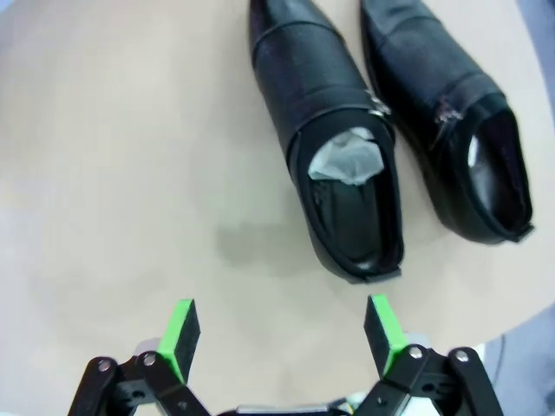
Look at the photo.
How much farther away does the table @ (104, 173) sit than the point at (121, 396)? Tell me briefly.
Answer: Estimated 7.5 in.
how far away is the point at (32, 172) from the camera in this shot
Tell me briefly.
Answer: Roughly 10.5 in.
Quick sanity check: the point at (178, 200) more than 14 in out from the camera? True or false?
Answer: False
Need depth of the point at (330, 306) from the camera. Tell me briefly.
Answer: 11.9 in.
Camera distance of the point at (28, 321)? Tell me briefly.
Answer: Depth: 11.5 in.
How far is the point at (241, 71) from where the picture was taken? Tell me briefly.
Answer: The depth is 10.4 in.
